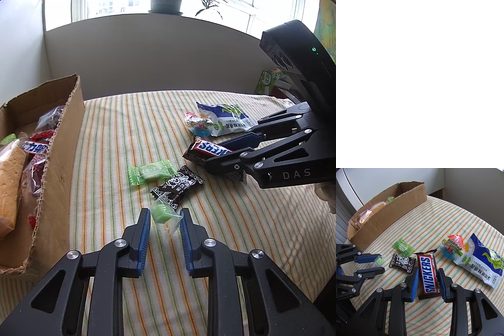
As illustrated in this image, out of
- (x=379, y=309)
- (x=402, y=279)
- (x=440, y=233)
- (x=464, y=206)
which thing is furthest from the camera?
(x=464, y=206)

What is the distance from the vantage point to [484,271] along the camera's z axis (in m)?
0.094

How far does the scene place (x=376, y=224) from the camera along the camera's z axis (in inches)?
6.30

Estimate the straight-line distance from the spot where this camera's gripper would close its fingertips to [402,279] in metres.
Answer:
0.048

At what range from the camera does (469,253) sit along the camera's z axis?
111 millimetres

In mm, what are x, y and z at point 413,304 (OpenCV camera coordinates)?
(-13, 86, 110)

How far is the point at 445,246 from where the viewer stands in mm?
123

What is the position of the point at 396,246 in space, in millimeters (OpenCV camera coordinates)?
(-48, -11, 161)

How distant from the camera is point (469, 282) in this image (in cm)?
10.5

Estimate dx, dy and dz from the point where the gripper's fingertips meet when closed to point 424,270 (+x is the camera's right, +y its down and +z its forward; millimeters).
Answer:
(-8, -7, -20)

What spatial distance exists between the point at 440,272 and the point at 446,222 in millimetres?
114

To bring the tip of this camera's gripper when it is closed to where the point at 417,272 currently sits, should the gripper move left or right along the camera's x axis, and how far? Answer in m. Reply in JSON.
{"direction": "left", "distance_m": 0.018}

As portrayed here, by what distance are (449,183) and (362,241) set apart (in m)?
0.703

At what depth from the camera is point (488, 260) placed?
0.094 m

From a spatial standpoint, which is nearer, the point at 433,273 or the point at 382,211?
the point at 433,273

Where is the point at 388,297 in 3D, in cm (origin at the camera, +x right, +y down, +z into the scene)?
(-3.2, 4.5, 6.5)

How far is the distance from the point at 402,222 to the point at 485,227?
20.8 cm

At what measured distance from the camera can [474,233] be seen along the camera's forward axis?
137mm

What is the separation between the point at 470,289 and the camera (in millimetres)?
101

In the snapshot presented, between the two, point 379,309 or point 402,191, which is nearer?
point 379,309

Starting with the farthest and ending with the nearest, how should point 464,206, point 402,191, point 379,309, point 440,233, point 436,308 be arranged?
point 464,206
point 402,191
point 440,233
point 436,308
point 379,309

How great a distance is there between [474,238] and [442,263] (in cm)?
7.4

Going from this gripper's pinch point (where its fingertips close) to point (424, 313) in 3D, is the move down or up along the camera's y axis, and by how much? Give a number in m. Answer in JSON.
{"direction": "down", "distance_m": 0.067}

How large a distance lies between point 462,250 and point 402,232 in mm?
132

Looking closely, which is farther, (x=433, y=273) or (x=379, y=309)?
(x=433, y=273)

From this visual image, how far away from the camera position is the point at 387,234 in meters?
0.187

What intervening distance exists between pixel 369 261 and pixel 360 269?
1.29 inches
